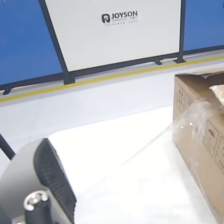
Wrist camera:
Please compare the point at <68, 189> and the point at <222, 133> and say which is nearer to the camera.
a. the point at <222, 133>
b. the point at <68, 189>
Answer:
b.
Please verify whether the lens is less than 1.2 meters from the point at <81, 62>.
a. Yes
b. No
Answer:
b.
depth from camera for the point at <53, 96>
a. 3.97 meters
b. 2.28 meters
Answer:
b.
